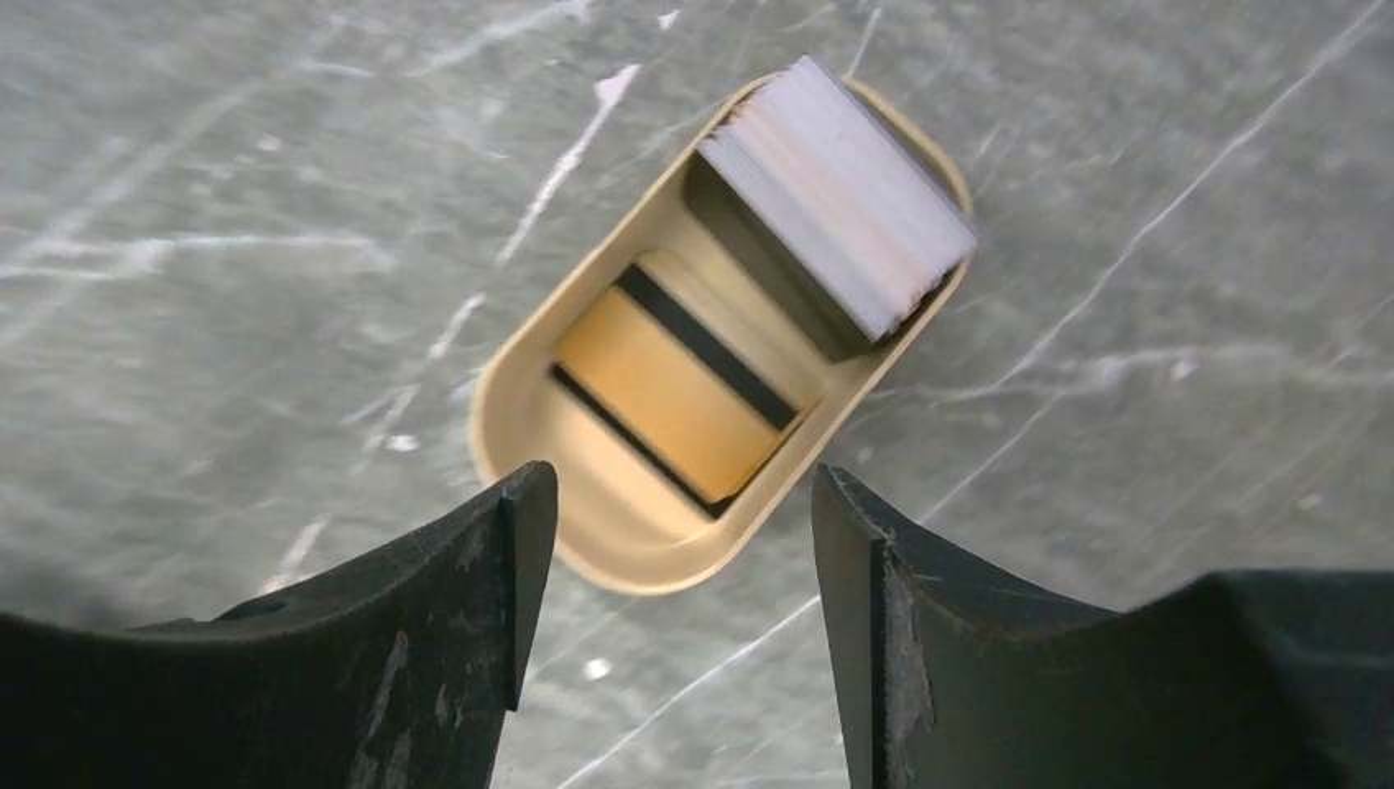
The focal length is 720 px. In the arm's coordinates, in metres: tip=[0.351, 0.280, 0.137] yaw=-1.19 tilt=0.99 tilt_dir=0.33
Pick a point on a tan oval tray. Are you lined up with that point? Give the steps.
Tan oval tray: pixel (526, 411)
Spot straight below the gripper: (671, 477)
Error right in the image ≈ -0.054 m
Error up in the image ≈ 0.025 m
Image right, in the arm's axes = (cos(yaw), sin(yaw)) = (cos(-1.19), sin(-1.19)) = (0.372, -0.928)
Image up, in the arm's axes = (-sin(yaw), cos(yaw)) = (0.928, 0.372)
Move = error right × image right + error up × image up = -0.054 × (0.372, -0.928) + 0.025 × (0.928, 0.372) = (0.003, 0.059) m
New position = tip + move = (0.351, 0.280) + (0.003, 0.059) = (0.354, 0.339) m
Length of the move = √(0.003² + 0.059²) = 0.059 m
Lined up (within 0.02 m)? 0.059 ≥ 0.02, so no
